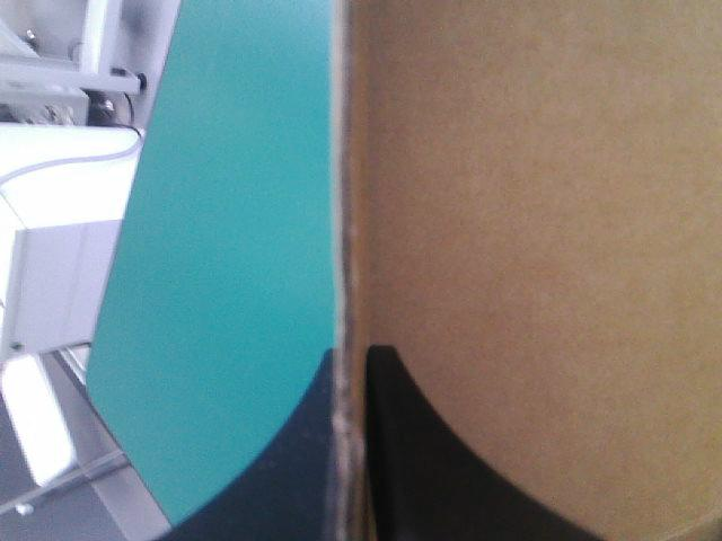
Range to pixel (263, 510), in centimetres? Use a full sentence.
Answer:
In this image, the depth of pixel (263, 510) is roughly 6.4cm.
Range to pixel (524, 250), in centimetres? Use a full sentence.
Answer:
In this image, the depth of pixel (524, 250) is roughly 16.3cm.
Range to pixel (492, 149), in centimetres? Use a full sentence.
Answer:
In this image, the depth of pixel (492, 149) is roughly 16.1cm.
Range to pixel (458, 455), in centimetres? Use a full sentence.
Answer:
In this image, the depth of pixel (458, 455) is roughly 7.7cm.
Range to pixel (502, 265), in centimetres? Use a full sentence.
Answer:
In this image, the depth of pixel (502, 265) is roughly 16.3cm.
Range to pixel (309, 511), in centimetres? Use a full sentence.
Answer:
In this image, the depth of pixel (309, 511) is roughly 6.3cm.
